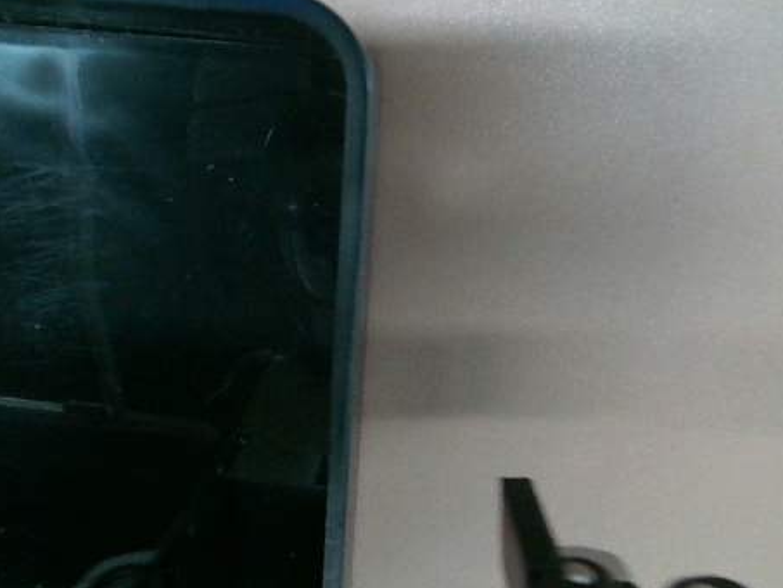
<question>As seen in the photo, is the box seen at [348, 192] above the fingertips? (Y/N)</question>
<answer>Y</answer>
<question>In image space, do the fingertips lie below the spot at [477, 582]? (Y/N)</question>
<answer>N</answer>
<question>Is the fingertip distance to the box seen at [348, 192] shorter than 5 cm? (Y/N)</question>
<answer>N</answer>
